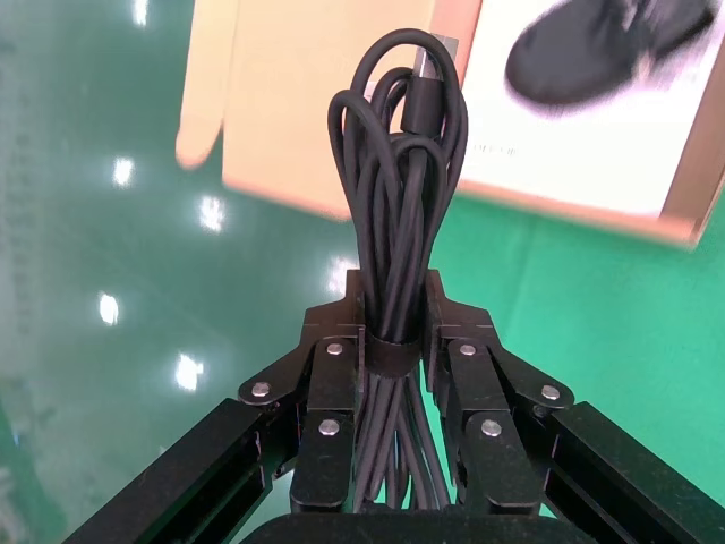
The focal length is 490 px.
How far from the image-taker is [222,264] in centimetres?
52.5

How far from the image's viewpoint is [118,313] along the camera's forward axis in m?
0.677

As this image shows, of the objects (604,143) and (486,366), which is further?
(604,143)

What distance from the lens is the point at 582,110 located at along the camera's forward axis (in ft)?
0.971

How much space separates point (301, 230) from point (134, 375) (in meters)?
0.380

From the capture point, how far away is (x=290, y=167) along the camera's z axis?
40.5cm

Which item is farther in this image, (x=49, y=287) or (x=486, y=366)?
(x=49, y=287)

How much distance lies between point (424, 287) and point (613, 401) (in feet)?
0.731

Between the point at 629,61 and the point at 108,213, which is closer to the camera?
the point at 629,61

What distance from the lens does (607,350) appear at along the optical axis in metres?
0.307

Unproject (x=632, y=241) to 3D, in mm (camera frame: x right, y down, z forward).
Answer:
(162, -18, 293)

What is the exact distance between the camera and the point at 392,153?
0.133 m

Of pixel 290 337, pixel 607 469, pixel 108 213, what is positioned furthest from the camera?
pixel 108 213

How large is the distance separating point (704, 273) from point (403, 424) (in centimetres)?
21.9

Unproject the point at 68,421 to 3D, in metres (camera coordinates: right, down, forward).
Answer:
(-0.493, 0.250, 0.821)

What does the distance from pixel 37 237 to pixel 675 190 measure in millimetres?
900

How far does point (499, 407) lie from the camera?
100 millimetres

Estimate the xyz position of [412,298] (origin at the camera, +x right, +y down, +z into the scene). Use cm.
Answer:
(1.5, 0.8, 14.7)

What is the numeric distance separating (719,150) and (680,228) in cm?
4.4

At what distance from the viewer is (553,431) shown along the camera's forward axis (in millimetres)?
101

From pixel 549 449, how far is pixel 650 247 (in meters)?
0.231

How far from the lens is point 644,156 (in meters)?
0.280

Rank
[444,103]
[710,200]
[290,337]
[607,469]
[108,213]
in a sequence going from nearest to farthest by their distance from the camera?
[607,469], [444,103], [710,200], [290,337], [108,213]
